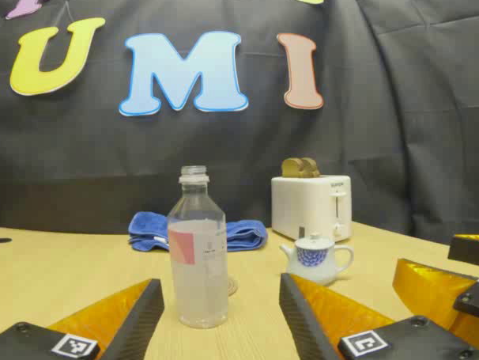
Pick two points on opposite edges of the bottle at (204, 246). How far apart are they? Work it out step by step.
Real span ≈ 5.9 cm
Edges: (170, 248), (226, 245)
Apparent span = √((226 − 170)² + (248 − 245)²) = 56 px
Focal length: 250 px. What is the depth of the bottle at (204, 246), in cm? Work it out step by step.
Depth = focal length × real span ÷ apparent span = 250 × 5.9 ÷ 56 = 26.3 cm
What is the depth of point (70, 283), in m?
0.346
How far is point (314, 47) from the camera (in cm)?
75.2
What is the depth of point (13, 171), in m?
0.654
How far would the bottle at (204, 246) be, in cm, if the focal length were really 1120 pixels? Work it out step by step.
Depth = focal length × real span ÷ apparent span = 1120 × 5.9 ÷ 56 = 118.0 cm
